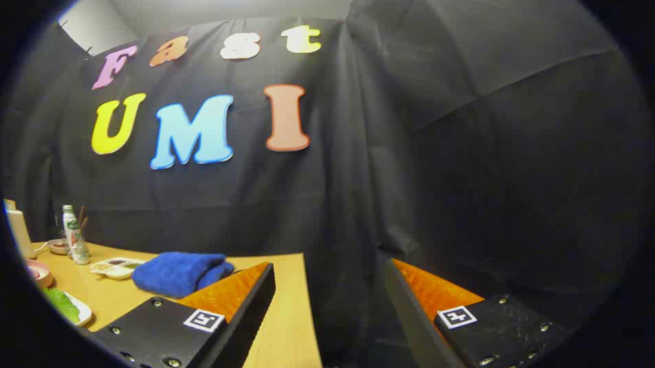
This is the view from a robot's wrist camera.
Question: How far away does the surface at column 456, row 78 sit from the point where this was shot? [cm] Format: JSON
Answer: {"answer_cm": 50}

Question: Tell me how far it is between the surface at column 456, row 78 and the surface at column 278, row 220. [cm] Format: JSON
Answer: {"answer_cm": 72}

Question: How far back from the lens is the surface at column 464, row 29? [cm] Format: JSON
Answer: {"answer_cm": 38}

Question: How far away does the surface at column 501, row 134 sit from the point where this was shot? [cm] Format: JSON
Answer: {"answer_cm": 46}

